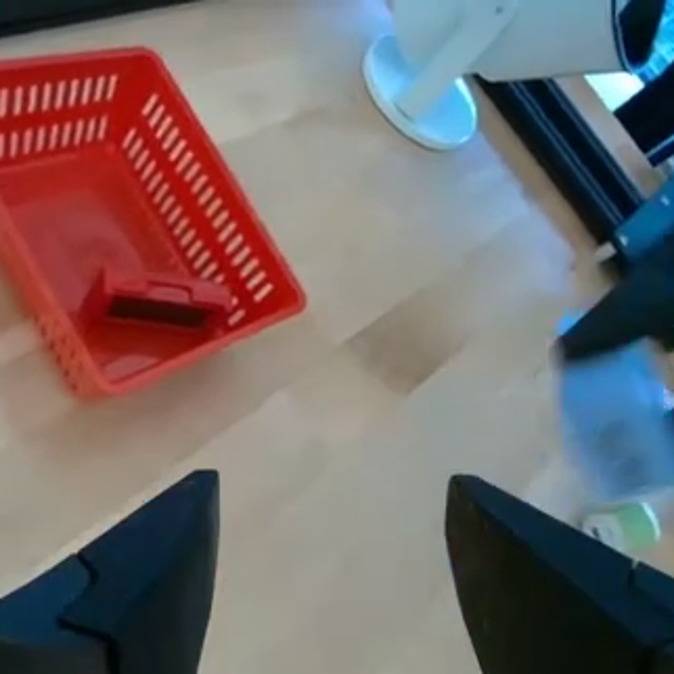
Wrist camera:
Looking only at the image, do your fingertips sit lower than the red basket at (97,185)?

Yes.

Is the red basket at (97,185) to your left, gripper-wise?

Yes

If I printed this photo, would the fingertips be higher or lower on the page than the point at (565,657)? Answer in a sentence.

The fingertips are higher in the photo.

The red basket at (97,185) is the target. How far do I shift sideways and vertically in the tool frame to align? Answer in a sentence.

To center the red basket at (97,185) on the tool axis, the gripper moves 10.0 centimetres to the left and 3.2 centimetres up.

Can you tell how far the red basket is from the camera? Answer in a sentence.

The camera sees the red basket at a depth of 35.2 centimetres.

